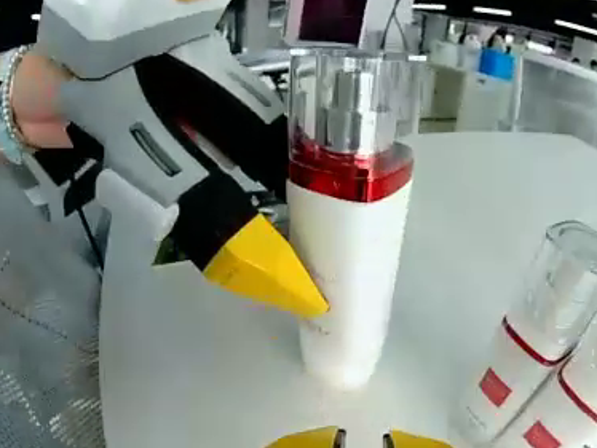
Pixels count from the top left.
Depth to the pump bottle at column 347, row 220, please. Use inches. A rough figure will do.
4 in
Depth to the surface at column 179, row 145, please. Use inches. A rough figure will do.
4 in
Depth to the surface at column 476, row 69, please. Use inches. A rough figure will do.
99 in
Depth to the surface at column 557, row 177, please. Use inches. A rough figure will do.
18 in
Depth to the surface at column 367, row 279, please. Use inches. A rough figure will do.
5 in
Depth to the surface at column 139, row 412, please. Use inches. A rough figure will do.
6 in
